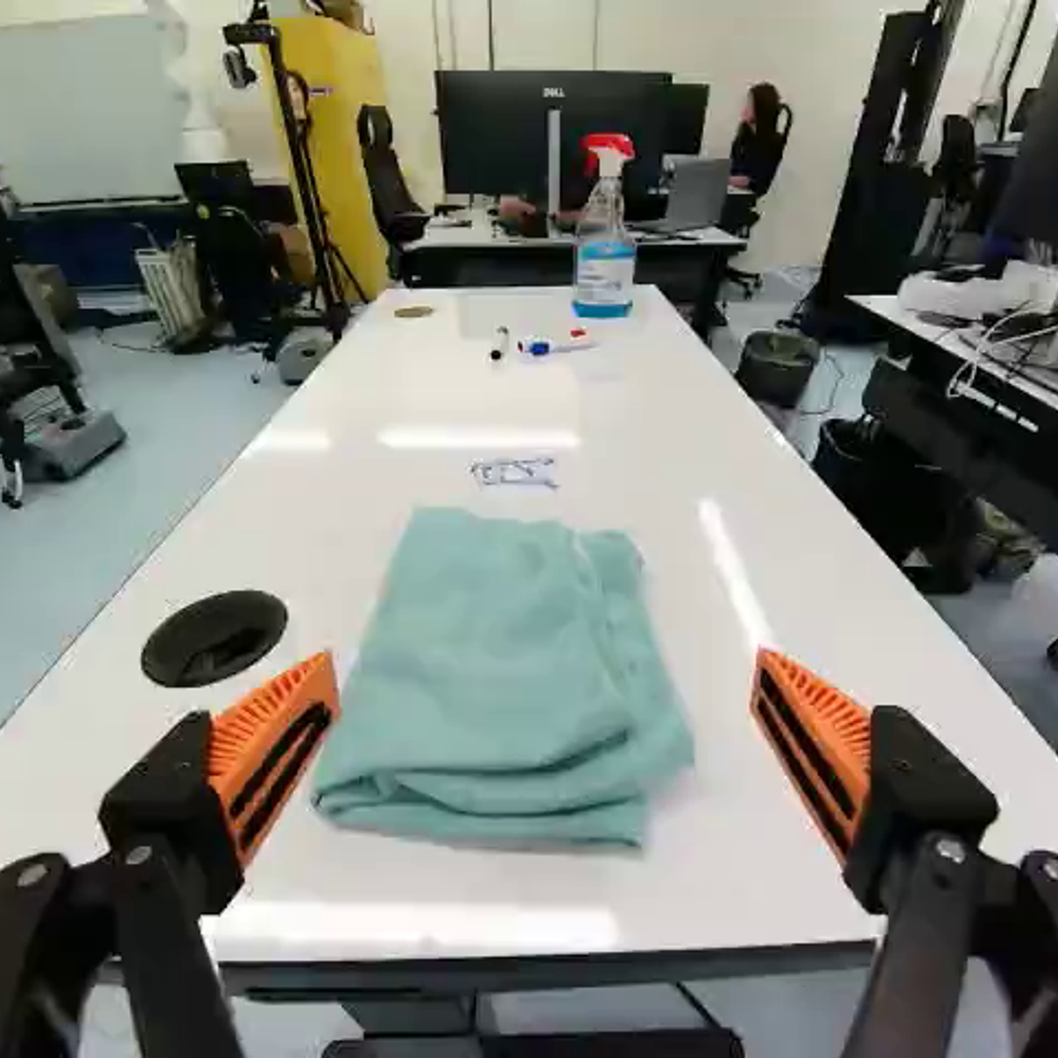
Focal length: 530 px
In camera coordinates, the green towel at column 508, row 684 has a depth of 278 millimetres.
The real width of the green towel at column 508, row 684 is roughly 177 millimetres.
